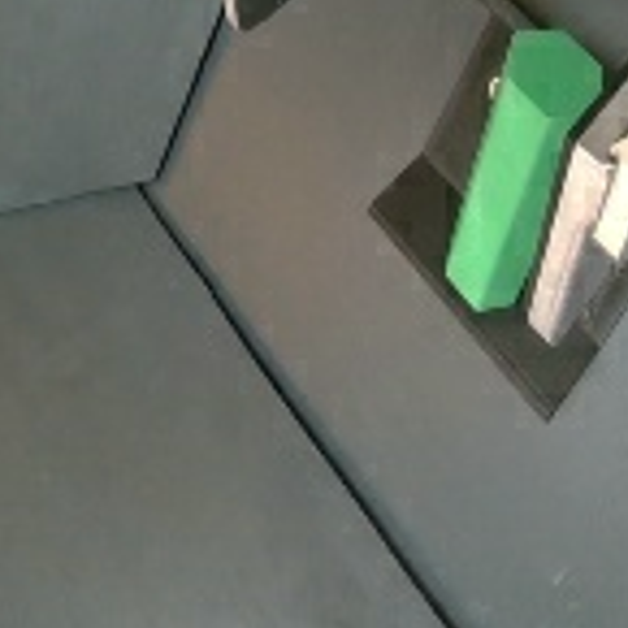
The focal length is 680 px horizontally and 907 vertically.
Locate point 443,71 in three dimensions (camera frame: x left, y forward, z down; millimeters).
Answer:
(-70, 353, -98)

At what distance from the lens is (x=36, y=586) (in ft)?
1.319

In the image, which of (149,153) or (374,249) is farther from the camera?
(149,153)

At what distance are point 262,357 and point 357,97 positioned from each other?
0.143 meters

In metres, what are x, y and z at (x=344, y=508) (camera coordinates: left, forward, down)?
(-0.019, 0.403, 0.085)

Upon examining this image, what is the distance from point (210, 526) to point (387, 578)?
0.105 meters

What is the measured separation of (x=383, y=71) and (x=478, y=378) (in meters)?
0.138

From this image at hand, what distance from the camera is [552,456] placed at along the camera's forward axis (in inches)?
13.52

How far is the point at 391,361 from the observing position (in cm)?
39.1

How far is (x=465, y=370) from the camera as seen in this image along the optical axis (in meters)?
0.365

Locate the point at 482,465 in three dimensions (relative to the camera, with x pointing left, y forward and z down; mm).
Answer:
(-92, 366, 62)

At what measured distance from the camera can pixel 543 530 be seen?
0.350 m

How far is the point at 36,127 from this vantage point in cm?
45.7

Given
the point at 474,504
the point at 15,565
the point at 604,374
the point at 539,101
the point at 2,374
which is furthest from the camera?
the point at 2,374

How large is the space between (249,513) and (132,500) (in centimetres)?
7.0

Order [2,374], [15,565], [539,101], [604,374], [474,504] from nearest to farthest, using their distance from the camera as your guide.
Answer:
1. [539,101]
2. [604,374]
3. [474,504]
4. [15,565]
5. [2,374]

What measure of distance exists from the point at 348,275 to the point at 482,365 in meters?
0.090

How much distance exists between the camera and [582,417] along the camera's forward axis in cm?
33.2

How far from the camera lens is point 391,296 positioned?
386mm

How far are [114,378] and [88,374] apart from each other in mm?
17

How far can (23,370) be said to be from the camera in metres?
0.447

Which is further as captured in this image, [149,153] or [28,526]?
[149,153]

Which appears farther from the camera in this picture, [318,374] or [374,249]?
[318,374]
